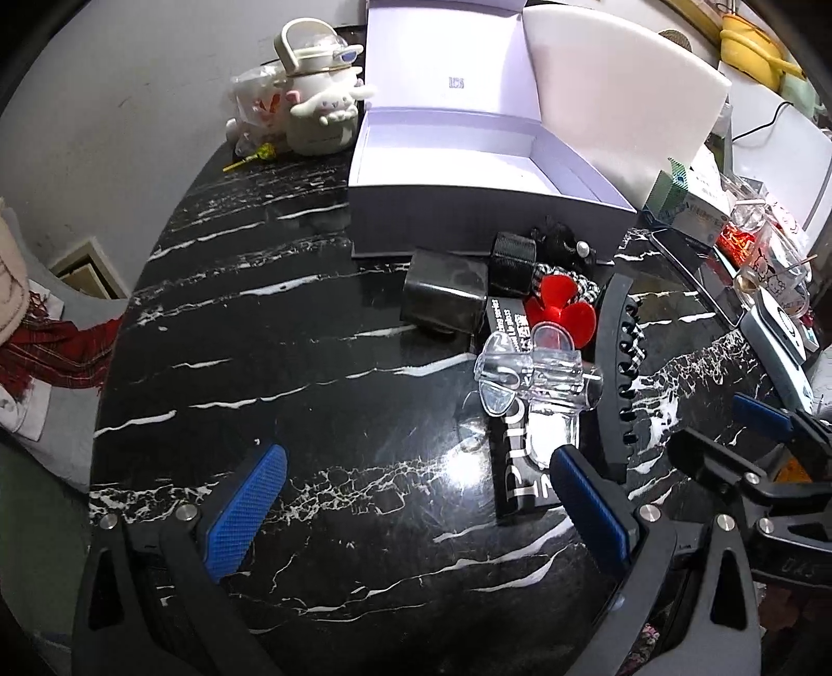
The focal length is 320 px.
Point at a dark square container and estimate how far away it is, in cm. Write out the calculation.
Location: (445, 294)
Opposite edges: (404, 284), (486, 301)
Size in the image = √((486 − 404)² + (301 − 284)²) = 84 px
Real size ≈ 4.3 cm
Distance from the camera = focal length × real size ÷ size in the image = 320 × 4.3 ÷ 84 = 16.4 cm
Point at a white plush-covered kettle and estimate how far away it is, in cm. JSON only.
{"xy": [323, 104], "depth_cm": 26.0}
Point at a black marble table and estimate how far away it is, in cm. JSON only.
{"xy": [291, 333], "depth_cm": 18.5}
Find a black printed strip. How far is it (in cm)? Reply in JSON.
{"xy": [520, 468], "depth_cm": 12.5}
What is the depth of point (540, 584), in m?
0.11
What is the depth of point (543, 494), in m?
0.12
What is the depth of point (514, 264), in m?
0.17
